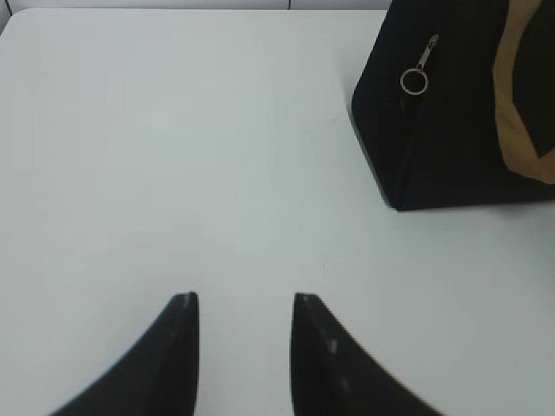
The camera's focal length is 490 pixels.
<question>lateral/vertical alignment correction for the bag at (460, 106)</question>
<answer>6.6in right, 0.2in up</answer>
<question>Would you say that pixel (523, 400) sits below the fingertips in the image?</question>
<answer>yes</answer>
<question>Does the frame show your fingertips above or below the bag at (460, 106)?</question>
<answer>below</answer>
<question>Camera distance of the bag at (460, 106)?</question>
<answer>14.8in</answer>
